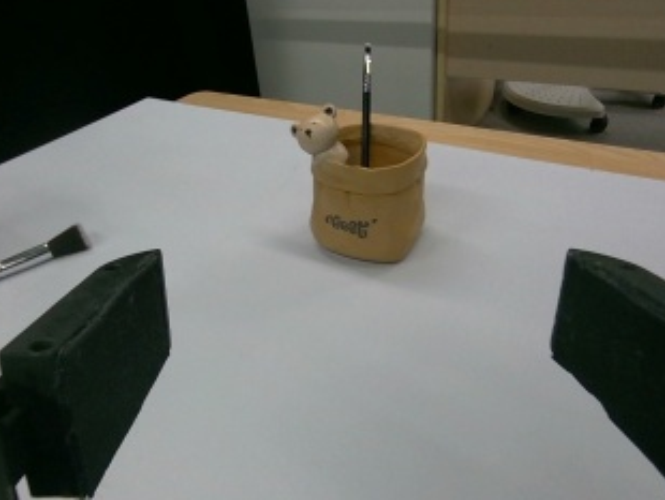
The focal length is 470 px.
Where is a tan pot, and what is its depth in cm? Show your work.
Location: (367, 198)
Edge pixels: (315, 190), (422, 194)
Size in the image = sqrt((422 - 315)**2 + (194 - 190)**2) = 107 px
Actual size ~ 7.2 cm
Depth = focal length * actual size / size in the image = 470 * 7.2 / 107 = 31.6 cm
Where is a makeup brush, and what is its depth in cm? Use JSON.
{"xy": [67, 243], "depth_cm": 38.4}
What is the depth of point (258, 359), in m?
0.273
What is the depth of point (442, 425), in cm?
22.6
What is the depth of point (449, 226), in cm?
35.7
